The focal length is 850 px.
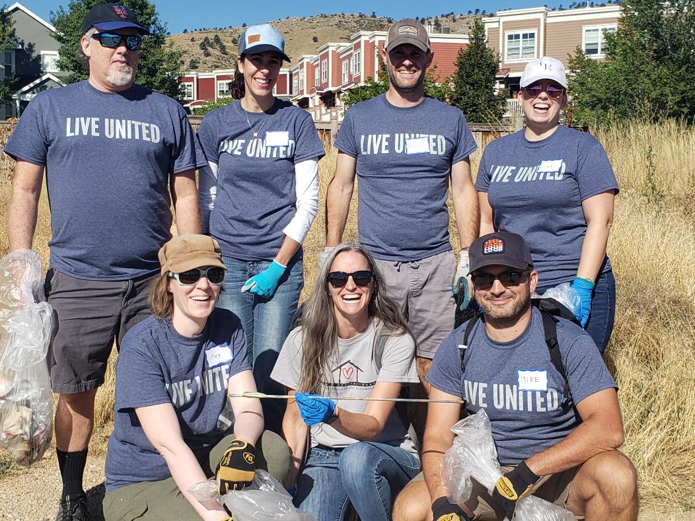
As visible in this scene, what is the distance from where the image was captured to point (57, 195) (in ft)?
10.6

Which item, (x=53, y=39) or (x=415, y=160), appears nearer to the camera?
(x=415, y=160)

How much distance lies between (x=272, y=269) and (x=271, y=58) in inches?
35.2

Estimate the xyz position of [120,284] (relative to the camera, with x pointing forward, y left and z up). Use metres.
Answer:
(3.27, 0.87, -0.09)

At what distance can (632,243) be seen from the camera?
6825mm

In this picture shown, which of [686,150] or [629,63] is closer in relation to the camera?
[686,150]

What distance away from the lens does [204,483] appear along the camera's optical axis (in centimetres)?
270

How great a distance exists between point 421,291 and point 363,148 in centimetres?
66

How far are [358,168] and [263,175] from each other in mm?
423

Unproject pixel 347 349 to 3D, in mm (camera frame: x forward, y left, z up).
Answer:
(3222, 1, -337)

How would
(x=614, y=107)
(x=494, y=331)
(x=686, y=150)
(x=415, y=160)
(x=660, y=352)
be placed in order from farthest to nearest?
1. (x=614, y=107)
2. (x=686, y=150)
3. (x=660, y=352)
4. (x=415, y=160)
5. (x=494, y=331)

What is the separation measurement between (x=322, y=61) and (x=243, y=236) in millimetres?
52271

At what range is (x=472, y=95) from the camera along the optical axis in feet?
84.8

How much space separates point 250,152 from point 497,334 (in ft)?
4.47

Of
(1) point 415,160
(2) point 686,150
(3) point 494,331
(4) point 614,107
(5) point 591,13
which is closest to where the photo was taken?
(3) point 494,331

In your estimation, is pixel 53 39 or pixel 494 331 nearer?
pixel 494 331

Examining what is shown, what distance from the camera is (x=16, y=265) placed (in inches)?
124

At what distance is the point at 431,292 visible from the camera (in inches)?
142

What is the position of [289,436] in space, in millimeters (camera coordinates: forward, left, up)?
(3142, 212, -648)

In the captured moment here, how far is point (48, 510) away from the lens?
3677 mm

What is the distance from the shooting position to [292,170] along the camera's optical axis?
12.2 ft

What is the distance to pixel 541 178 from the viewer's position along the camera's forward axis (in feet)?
11.3

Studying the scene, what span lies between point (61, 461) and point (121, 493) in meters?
0.56
